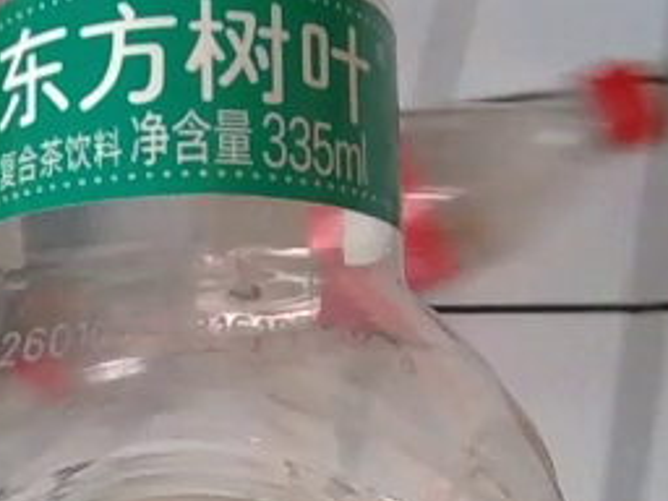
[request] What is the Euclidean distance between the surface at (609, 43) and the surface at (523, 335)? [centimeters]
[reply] About 13.5 centimeters
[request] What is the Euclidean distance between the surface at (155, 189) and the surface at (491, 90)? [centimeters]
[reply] About 39.0 centimeters
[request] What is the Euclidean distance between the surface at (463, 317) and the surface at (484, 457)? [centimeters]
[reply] About 32.4 centimeters
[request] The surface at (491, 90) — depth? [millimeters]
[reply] About 455 millimeters
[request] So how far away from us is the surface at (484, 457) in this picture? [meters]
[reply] About 0.073 meters
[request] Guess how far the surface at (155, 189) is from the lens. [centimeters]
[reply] About 7.7 centimeters
